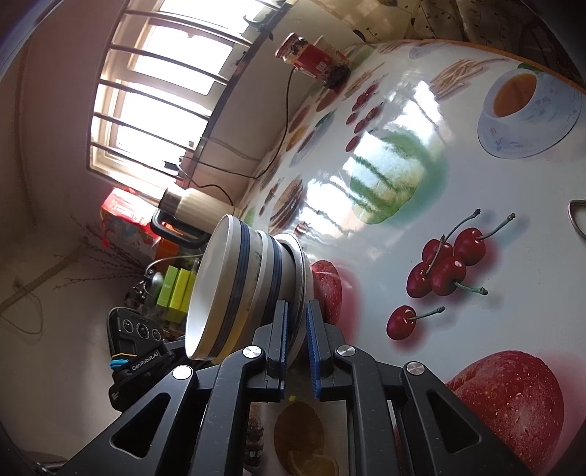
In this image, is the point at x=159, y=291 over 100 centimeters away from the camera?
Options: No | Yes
No
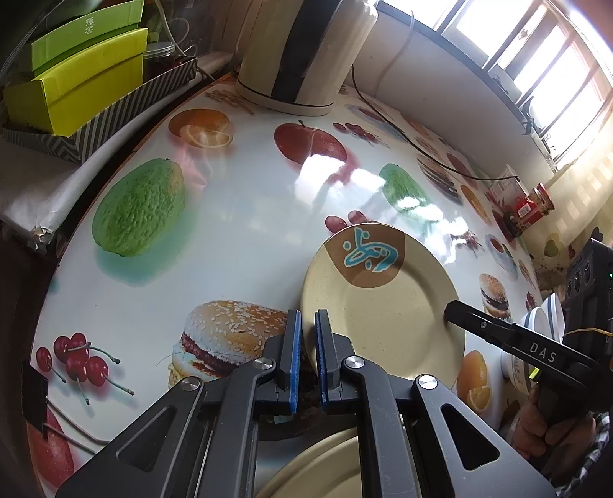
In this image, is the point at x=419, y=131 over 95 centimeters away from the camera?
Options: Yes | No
No
